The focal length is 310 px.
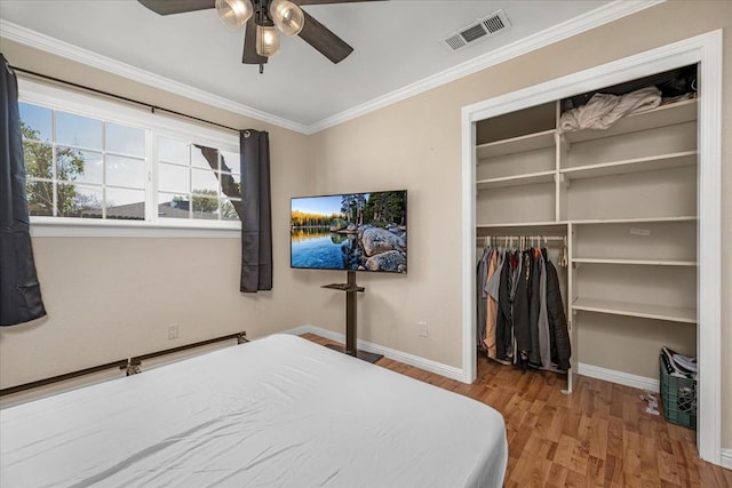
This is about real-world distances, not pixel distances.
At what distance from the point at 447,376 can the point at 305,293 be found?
187cm

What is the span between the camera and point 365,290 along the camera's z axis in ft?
10.4

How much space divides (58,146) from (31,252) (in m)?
0.77

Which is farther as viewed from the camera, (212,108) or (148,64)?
(212,108)

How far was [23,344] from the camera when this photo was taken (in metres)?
2.02

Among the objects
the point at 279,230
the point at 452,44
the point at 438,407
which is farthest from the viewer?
the point at 279,230

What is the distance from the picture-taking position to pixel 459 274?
2.49 meters

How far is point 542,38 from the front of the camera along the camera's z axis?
6.67 ft

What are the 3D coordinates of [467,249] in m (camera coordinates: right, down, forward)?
(0.80, 0.05, 2.43)

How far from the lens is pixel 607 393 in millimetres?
2258

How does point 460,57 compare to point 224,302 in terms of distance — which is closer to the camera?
point 460,57

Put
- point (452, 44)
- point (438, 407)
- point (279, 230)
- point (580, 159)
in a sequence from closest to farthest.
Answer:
1. point (438, 407)
2. point (452, 44)
3. point (580, 159)
4. point (279, 230)

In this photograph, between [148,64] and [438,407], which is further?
[148,64]

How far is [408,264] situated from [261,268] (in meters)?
1.50

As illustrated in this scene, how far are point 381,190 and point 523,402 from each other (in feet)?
6.84

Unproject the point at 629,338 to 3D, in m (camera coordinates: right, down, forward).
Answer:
(2.04, 0.74, 2.39)

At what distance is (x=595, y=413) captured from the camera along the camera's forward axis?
202 centimetres

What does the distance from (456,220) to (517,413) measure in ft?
4.67

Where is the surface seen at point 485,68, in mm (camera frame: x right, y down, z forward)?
(900, -1327, 2318)

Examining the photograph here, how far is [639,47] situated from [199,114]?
3.28 m

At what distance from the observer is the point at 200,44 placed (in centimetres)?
213

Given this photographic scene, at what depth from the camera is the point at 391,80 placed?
2.62 meters

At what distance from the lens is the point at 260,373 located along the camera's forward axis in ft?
4.81
